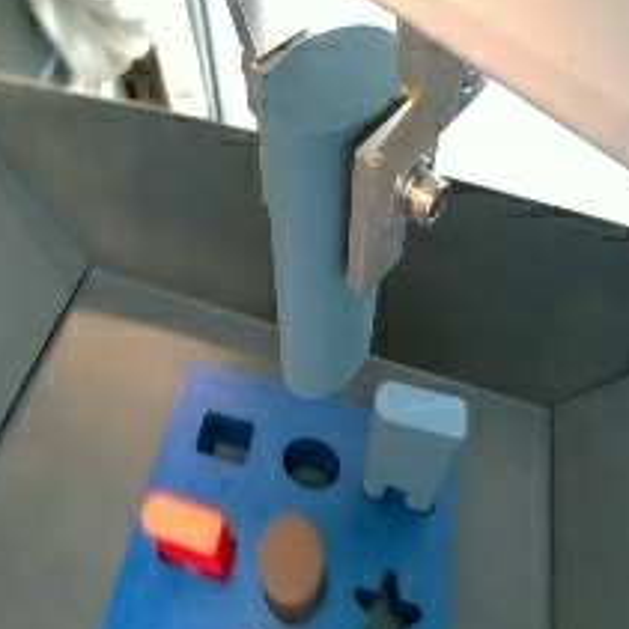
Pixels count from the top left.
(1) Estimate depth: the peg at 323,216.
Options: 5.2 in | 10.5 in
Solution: 5.2 in
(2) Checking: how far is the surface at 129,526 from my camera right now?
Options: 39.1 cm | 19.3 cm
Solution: 39.1 cm
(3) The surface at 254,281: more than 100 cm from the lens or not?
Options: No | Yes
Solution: No
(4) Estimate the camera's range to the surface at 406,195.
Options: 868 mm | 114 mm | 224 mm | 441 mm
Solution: 114 mm
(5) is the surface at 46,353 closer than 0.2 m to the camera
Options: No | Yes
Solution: No
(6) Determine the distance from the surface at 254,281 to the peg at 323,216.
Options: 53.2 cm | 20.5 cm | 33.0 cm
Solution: 33.0 cm
